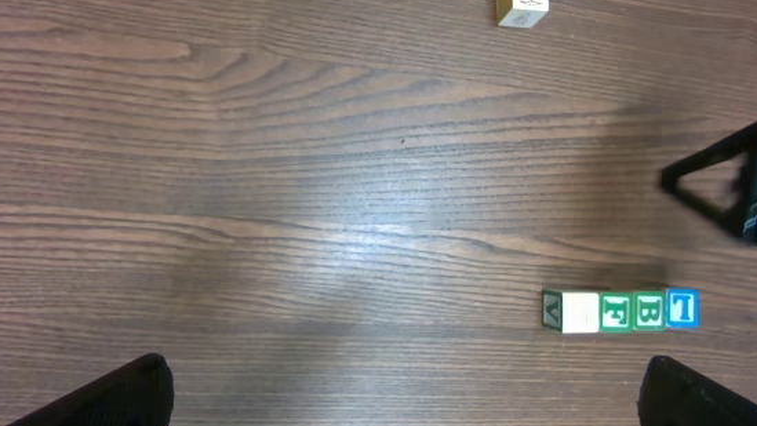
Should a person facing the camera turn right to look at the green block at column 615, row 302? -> no
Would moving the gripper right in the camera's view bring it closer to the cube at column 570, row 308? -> yes
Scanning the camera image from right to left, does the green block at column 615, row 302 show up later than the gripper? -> no
